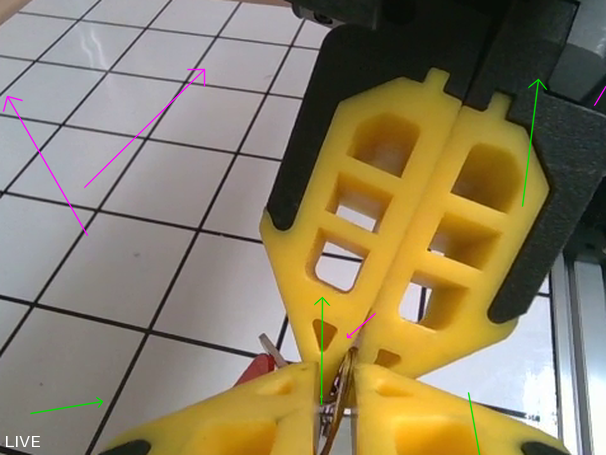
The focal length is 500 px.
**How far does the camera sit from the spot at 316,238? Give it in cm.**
9.5

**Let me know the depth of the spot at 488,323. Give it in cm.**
9.1

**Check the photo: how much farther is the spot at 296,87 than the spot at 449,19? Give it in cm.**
48.7

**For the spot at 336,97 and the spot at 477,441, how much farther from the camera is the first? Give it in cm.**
2.3

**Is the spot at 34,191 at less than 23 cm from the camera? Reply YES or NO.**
NO

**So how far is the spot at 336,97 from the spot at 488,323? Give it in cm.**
5.0

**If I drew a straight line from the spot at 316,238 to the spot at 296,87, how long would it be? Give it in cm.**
50.4

